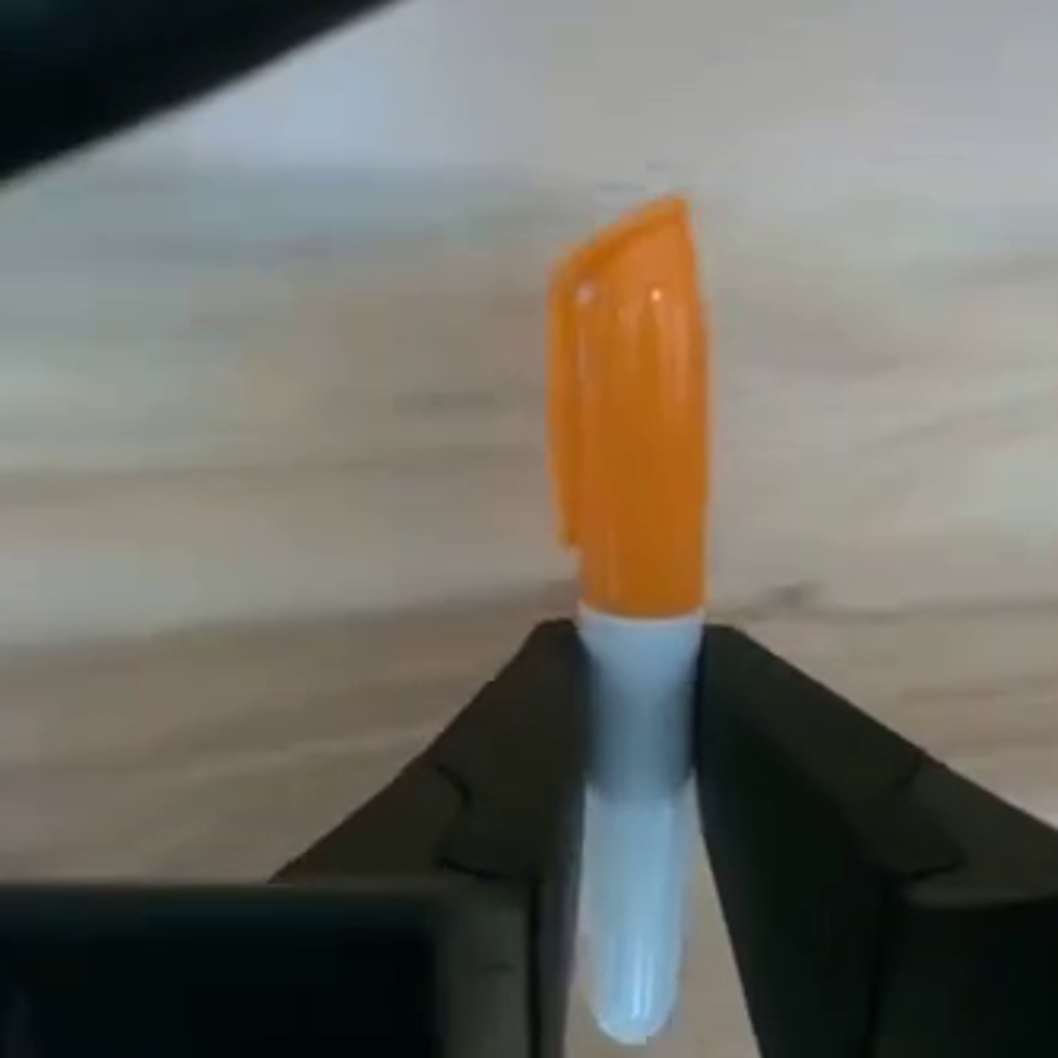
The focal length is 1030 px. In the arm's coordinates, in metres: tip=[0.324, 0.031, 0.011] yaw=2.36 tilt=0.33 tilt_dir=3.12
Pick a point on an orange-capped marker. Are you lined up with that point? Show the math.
Orange-capped marker: pixel (628, 397)
Where the gripper would land: (646, 679)
Gap right in the picture ≈ -0.006 m
Gap up in the picture ≈ 0.030 m
Picture right, in the arm's axes = (cos(yaw), sin(yaw)) = (cos(2.36), sin(2.36)) = (-0.710, 0.704)
Picture up, in the arm's axes = (-sin(yaw), cos(yaw)) = (-0.704, -0.710)
Move = gap right * picture right + gap up * picture up = -0.006 * (-0.710, 0.704) + 0.030 * (-0.704, -0.710) = (-0.017, -0.026) m
New position = tip + move = (0.324, 0.031) + (-0.017, -0.026) = (0.307, 0.005) m
Distance to move = sqrt((-0.017)^2 + (-0.026)^2) = 0.031 m
Lined up (within 0.02 m)? 0.031 >= 0.02, so no
